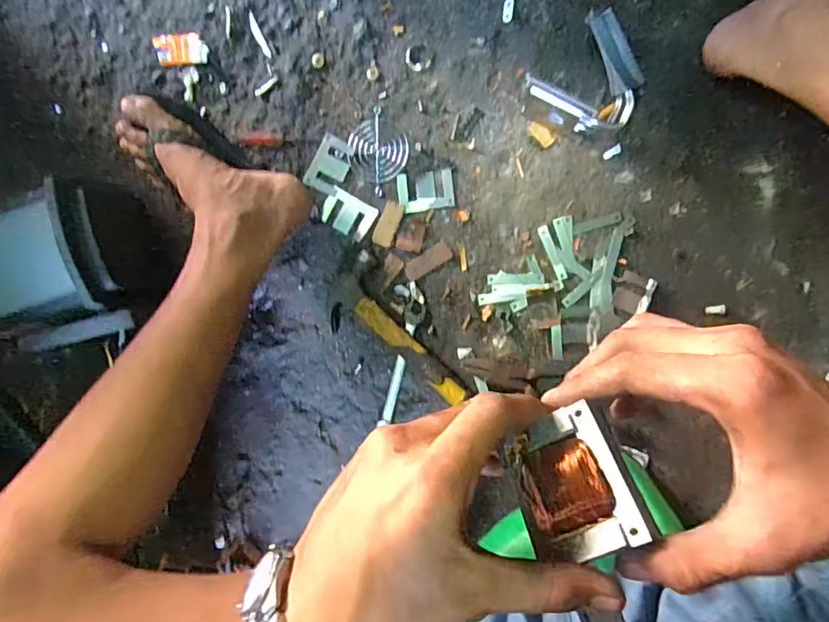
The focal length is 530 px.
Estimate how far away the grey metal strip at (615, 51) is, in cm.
53.2
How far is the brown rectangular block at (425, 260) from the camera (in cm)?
62.2
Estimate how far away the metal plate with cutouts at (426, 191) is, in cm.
62.2
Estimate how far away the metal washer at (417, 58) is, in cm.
62.7
